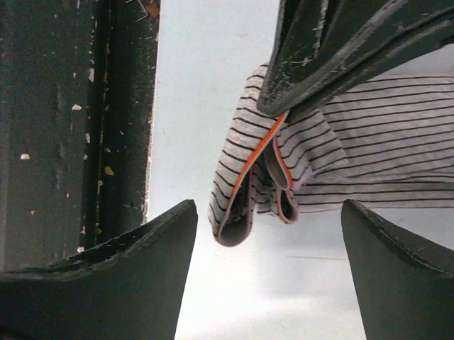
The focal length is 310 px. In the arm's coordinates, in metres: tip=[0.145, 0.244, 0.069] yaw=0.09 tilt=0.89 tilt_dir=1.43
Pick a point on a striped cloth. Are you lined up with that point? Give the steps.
Striped cloth: pixel (401, 146)
Going straight down, the gripper lands at: (258, 201)
Offset right in the image ≈ 0.103 m
Offset up in the image ≈ 0.032 m
Image right, in the arm's axes = (cos(yaw), sin(yaw)) = (cos(0.09), sin(0.09)) = (0.996, 0.090)
Image up, in the arm's axes = (-sin(yaw), cos(yaw)) = (-0.090, 0.996)
Move = offset right × image right + offset up × image up = 0.103 × (0.996, 0.090) + 0.032 × (-0.090, 0.996) = (0.100, 0.041) m
New position = tip + move = (0.145, 0.244) + (0.100, 0.041) = (0.245, 0.285) m
Length of the move = √(0.100² + 0.041²) = 0.108 m
Lined up (within 0.02 m)? 0.108 ≥ 0.02, so no
